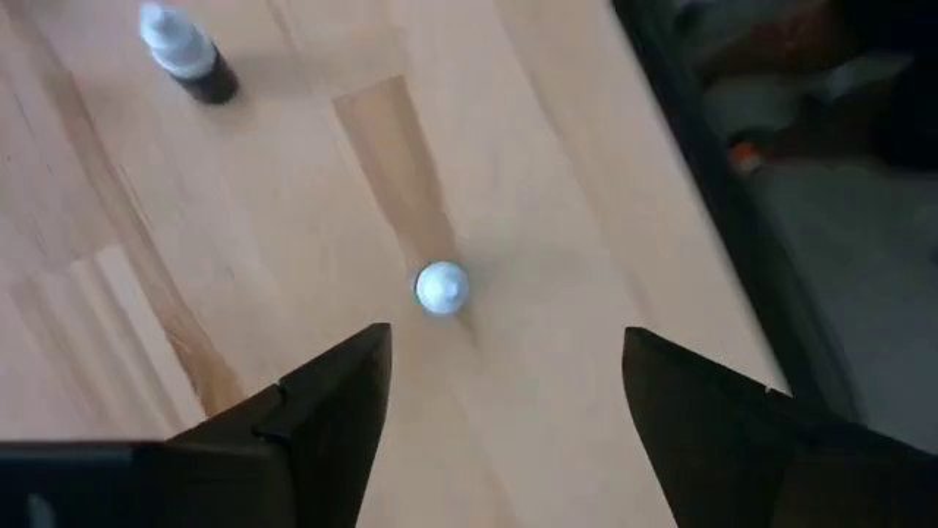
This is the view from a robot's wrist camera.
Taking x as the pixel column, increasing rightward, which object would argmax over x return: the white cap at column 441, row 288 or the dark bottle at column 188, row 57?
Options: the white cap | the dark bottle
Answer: the white cap
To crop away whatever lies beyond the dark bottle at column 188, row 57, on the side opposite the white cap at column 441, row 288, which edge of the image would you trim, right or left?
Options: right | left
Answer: left
